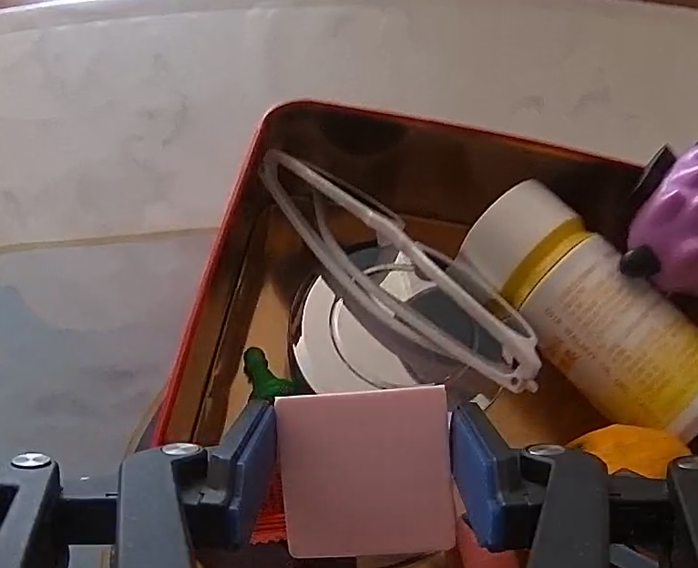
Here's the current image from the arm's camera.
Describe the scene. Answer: A gripper holds a flat pink square over a red-rimmed metal tin on a pale, marbled surface. Inside the tin are clear-framed glasses, a white and yellow bottle, a round disc-like item and a small green figure. Something purple and bumpy is at the right edge, with a rounded orange object below the bottle.
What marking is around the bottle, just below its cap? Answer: A solid yellow band
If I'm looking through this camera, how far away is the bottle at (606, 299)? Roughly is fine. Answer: ~0.21 meters
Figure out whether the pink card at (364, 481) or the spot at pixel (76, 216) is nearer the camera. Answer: The pink card at (364, 481)
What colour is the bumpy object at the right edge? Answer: Purple
